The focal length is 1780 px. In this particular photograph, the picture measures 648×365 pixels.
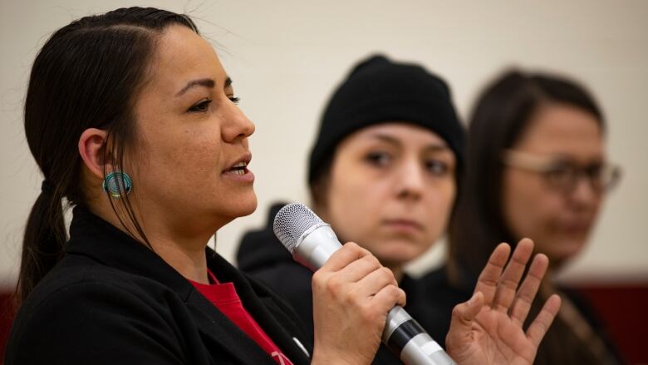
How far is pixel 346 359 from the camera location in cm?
271

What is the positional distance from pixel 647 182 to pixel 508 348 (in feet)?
20.2

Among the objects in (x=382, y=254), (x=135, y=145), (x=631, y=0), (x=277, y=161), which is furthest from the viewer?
(x=631, y=0)

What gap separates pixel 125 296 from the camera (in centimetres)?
255

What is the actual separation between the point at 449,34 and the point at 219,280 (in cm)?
551

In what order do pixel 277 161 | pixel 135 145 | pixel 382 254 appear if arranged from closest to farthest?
pixel 135 145 → pixel 382 254 → pixel 277 161

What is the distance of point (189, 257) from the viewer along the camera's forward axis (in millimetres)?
3061

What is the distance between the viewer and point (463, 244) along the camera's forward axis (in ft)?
20.7

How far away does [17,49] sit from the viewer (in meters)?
6.96

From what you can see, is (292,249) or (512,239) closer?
(292,249)

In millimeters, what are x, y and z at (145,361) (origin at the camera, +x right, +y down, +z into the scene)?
(-247, 247, 2471)

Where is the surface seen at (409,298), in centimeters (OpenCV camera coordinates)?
(24, 33, 507)

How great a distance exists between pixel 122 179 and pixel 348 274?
1.39 ft

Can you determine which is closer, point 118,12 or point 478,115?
point 118,12

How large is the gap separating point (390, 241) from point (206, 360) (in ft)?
7.22

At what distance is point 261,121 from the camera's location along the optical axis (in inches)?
289

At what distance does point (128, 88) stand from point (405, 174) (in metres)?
2.06

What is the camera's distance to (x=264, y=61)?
7703mm

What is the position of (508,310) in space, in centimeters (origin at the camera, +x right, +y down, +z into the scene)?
(38, 26, 369)

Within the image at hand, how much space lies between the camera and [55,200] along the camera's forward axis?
2.97 metres

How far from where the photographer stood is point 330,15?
833 centimetres

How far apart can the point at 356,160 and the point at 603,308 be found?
3.93 metres

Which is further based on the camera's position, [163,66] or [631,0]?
[631,0]
